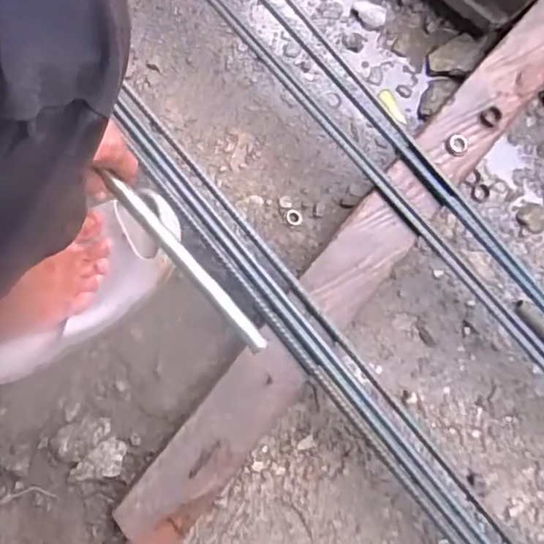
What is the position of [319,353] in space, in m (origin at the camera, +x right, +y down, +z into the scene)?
(0.043, 0.080, 0.640)

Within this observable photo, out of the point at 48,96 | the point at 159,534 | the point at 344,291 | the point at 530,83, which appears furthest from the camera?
the point at 530,83

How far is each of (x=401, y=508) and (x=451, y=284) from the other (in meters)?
0.262

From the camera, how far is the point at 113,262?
616 mm

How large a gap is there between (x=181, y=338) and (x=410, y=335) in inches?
11.09

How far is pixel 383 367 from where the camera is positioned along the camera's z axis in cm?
72.1

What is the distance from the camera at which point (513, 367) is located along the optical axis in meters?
0.749

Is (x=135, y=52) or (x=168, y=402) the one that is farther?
(x=135, y=52)

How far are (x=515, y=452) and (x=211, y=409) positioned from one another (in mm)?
363

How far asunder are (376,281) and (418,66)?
1.096 feet

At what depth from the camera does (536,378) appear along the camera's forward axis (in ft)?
2.468

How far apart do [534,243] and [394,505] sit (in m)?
0.363

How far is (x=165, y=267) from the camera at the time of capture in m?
0.627

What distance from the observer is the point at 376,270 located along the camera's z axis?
0.671 m

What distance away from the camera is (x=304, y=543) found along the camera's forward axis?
26.57 inches

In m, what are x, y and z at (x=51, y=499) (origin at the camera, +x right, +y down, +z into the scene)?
(-0.239, 0.234, 0.613)

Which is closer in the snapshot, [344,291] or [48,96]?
[48,96]

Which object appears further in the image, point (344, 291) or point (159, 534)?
point (344, 291)

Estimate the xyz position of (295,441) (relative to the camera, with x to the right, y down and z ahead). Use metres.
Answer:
(0.018, 0.181, 0.685)

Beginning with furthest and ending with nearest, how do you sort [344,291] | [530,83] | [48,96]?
[530,83], [344,291], [48,96]

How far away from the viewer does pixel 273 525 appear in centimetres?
67.1

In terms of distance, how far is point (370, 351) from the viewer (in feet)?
2.362

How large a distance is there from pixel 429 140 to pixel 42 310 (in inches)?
19.64
